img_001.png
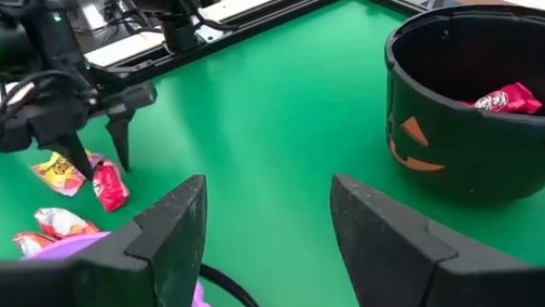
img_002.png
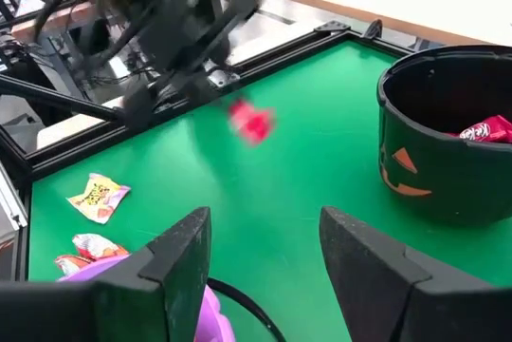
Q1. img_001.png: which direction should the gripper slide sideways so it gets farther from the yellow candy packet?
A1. right

